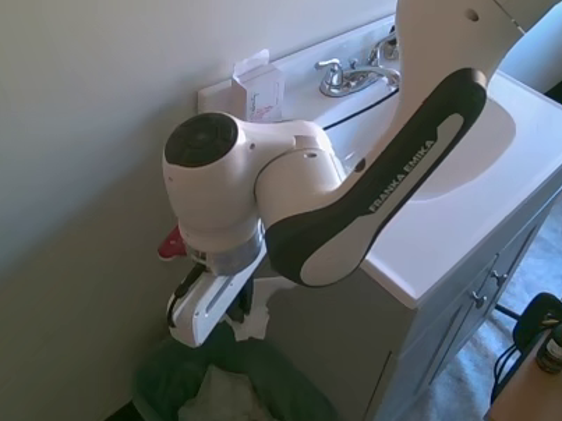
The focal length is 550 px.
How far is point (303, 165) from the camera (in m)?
0.536
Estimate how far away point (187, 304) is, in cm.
59.3
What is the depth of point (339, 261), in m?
0.503
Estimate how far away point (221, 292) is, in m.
0.641
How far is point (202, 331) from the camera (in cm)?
62.7
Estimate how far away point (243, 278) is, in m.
0.680
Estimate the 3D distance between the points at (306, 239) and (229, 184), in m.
0.092
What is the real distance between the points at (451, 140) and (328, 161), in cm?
13.2
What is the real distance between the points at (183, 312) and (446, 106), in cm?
35.7
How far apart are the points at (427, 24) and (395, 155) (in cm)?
11.2
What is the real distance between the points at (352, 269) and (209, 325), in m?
0.217
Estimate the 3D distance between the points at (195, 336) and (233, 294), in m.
0.072
